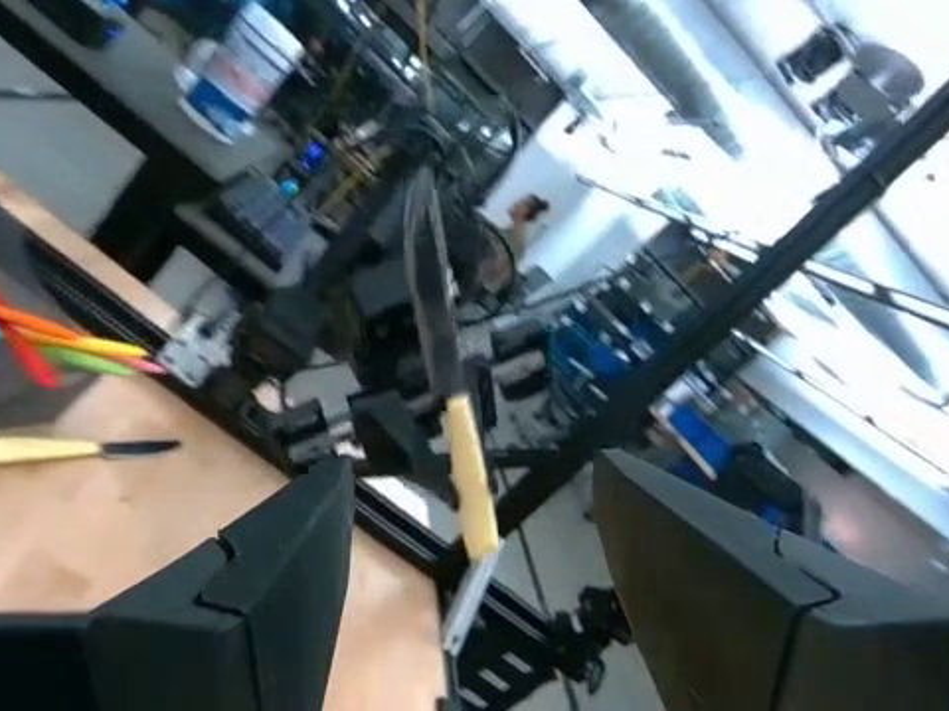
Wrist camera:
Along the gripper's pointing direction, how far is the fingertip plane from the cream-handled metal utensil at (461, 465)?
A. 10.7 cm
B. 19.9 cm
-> B.
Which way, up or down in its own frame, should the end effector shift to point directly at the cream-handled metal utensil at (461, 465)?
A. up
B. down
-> B.
